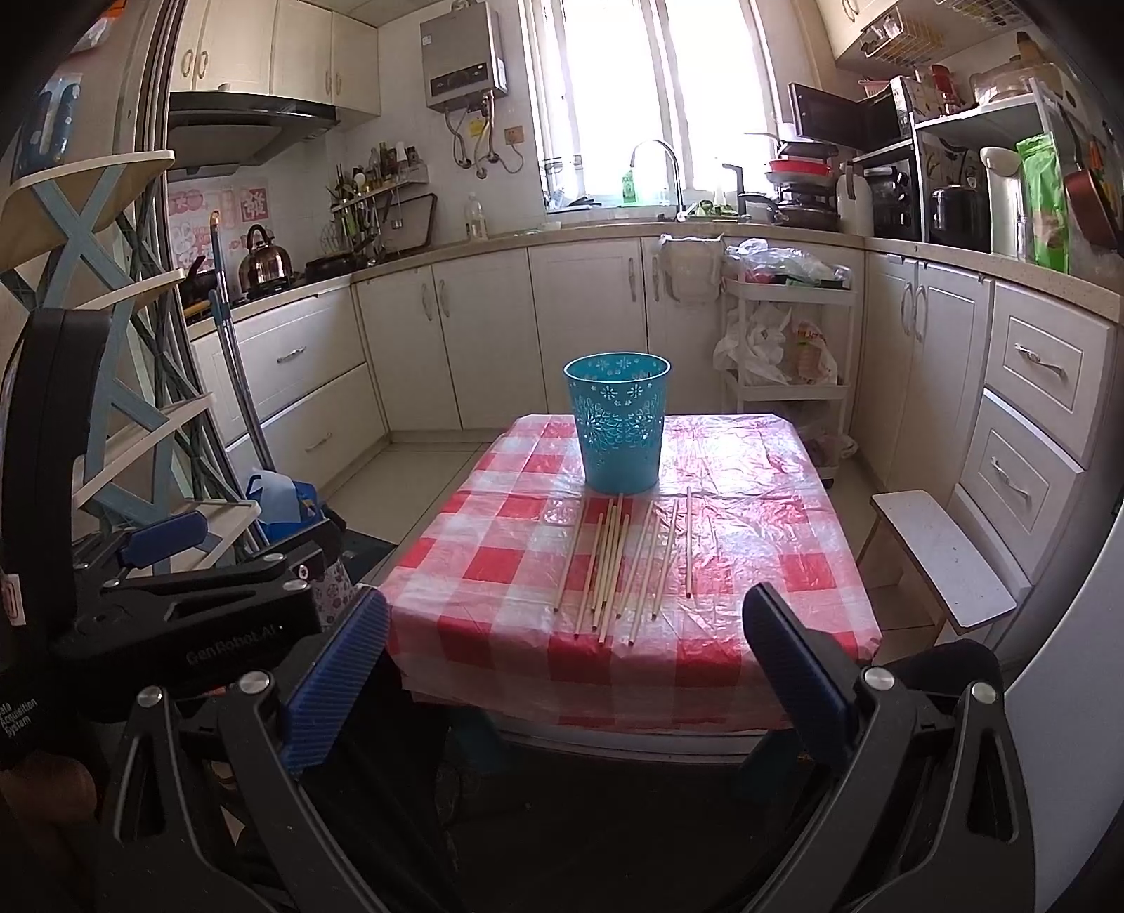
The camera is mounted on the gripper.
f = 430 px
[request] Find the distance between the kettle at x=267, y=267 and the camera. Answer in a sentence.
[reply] The depth is 49.8 inches.
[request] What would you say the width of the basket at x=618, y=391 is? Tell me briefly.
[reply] Around 4.2 inches, I'd say.
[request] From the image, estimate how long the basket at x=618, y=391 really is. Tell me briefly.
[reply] 7.7 inches, roughly.
